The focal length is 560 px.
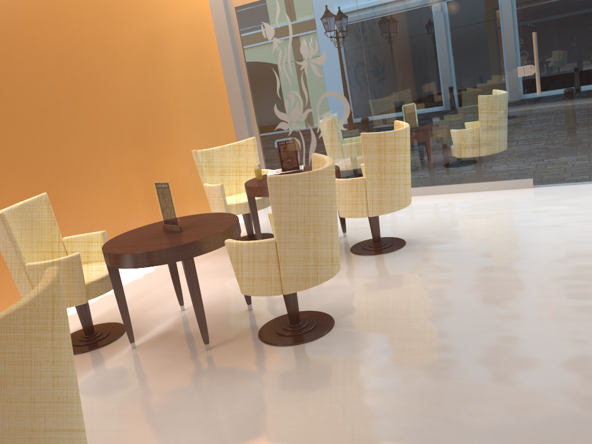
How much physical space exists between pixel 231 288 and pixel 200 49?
11.3 ft

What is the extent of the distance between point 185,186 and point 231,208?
3.60 feet

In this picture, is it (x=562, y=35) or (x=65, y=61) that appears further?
(x=562, y=35)

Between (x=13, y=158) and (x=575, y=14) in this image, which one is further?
(x=575, y=14)

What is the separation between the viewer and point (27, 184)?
14.8 feet

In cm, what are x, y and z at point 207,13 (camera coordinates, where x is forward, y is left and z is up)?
(677, 108, 253)

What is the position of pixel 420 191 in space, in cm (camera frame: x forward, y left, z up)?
(637, -142, 35)

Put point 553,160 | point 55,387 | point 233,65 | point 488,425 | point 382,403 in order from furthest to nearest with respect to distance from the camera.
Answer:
1. point 233,65
2. point 553,160
3. point 382,403
4. point 488,425
5. point 55,387

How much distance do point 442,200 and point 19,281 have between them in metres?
4.16

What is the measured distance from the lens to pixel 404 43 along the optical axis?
19.7 feet

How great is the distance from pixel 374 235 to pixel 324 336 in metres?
1.65

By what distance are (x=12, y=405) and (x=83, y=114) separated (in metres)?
4.03

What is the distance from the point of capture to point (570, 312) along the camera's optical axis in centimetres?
301

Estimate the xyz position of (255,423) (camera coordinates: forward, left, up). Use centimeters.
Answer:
(252, 18, -91)

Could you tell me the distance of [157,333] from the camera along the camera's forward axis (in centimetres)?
376

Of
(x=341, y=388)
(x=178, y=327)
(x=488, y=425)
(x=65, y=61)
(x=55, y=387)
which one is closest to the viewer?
(x=55, y=387)

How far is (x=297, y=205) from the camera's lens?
291 centimetres

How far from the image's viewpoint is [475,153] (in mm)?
5989

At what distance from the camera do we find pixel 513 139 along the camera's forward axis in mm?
5778

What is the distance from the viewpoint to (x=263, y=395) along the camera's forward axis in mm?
2741

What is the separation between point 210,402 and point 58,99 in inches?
129

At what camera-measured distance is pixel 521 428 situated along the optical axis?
7.10ft

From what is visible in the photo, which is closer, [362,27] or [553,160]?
[553,160]
